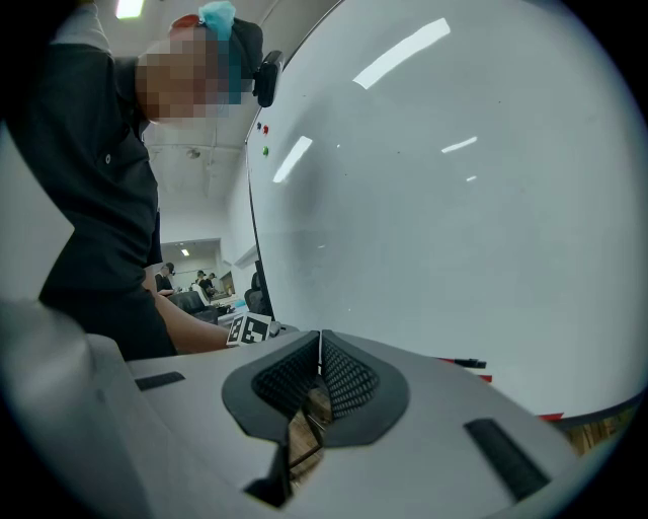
Prompt: Which is farther from the spot the photo was taken from, point 355,327 or point 443,280?
Response: Point 355,327

Prompt: From point 355,327, how far is point 431,163? Roughly is fine.
Response: 10 in

Prompt: From where this photo was taken, how far away is point 355,208? Roughly is fine.
Response: 8 in

Prompt: Estimate the distance from the camera to point 431,163. Roughly is fine.
Response: 5 in

Prompt: Point 204,221 closer than point 204,260?
Response: Yes

Prompt: What is the distance between the camera and point 458,232? Roughly is fine.
Response: 5 in

